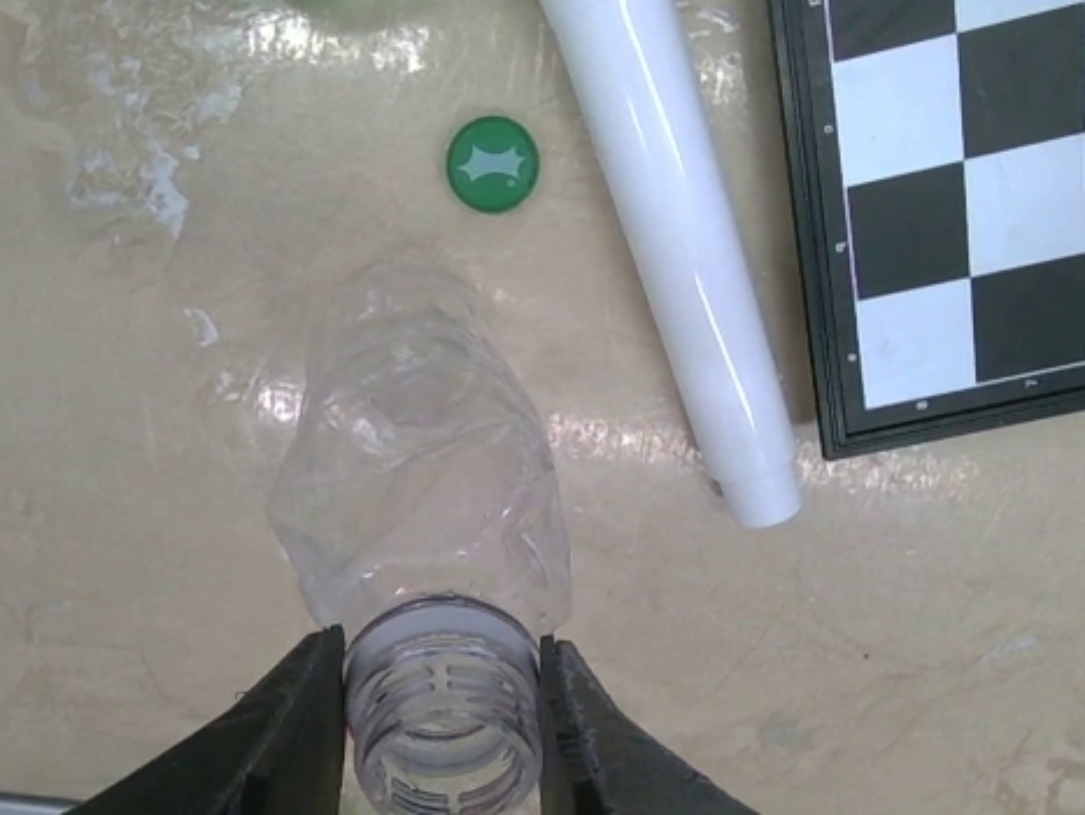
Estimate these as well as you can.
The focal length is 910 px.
I'd like the distance from the camera to the chessboard @ x=1000, y=94.
Answer:
0.265 m
Find the true width of the green bottle cap @ x=492, y=161.
Answer:
0.030 m
How far into the scene is the green bottle cap @ x=492, y=161, counting from the camera?
Answer:
0.285 m
